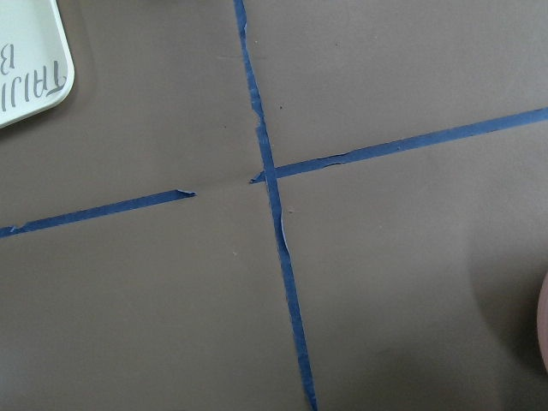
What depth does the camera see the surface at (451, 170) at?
approximately 337 millimeters
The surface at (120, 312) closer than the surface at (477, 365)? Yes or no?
no
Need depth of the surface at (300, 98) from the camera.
approximately 361 millimeters
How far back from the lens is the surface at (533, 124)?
approximately 327 millimeters
